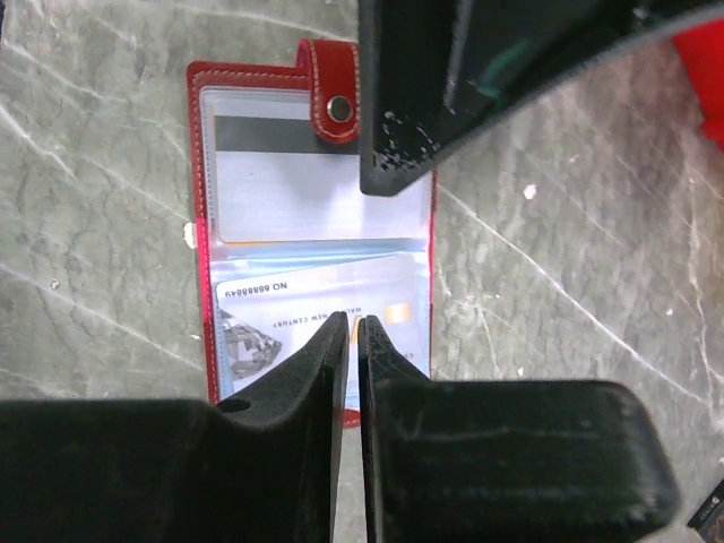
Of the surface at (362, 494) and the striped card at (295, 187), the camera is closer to the striped card at (295, 187).
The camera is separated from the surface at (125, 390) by 18.4 centimeters.
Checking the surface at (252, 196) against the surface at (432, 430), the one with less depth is the surface at (432, 430).
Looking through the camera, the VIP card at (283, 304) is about 18.6 centimeters away.
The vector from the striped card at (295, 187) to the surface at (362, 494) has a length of 16.1 centimeters.
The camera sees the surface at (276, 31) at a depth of 17.4 centimeters.
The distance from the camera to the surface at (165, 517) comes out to 2.9 centimeters.
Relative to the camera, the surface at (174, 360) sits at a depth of 18.8 centimeters.
